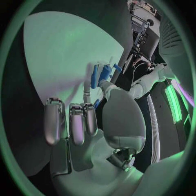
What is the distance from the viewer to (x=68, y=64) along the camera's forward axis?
7.5 cm

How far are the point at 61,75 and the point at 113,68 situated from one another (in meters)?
0.266

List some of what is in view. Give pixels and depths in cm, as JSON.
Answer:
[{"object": "block", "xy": [94, 77], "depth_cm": 12.9}]

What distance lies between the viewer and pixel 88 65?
0.382 feet

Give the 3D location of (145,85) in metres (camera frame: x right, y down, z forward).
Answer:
(0.371, -0.077, 0.313)

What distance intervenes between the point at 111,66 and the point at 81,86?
0.569ft

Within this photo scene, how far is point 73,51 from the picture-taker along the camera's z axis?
0.069 m

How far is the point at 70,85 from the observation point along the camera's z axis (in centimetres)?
10.5

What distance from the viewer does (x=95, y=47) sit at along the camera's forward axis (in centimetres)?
10.0

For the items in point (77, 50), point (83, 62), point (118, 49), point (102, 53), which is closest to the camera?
point (77, 50)

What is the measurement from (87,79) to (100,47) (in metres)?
0.075

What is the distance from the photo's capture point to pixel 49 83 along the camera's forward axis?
0.209 ft

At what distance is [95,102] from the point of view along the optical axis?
34.7 cm

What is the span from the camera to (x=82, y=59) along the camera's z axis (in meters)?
0.093

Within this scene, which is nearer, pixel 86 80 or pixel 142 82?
pixel 86 80

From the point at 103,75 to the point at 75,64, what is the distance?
86mm

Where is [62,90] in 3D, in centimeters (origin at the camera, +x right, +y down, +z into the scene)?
(-6.6, -1.1, 9.4)

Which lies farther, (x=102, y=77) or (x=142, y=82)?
(x=142, y=82)
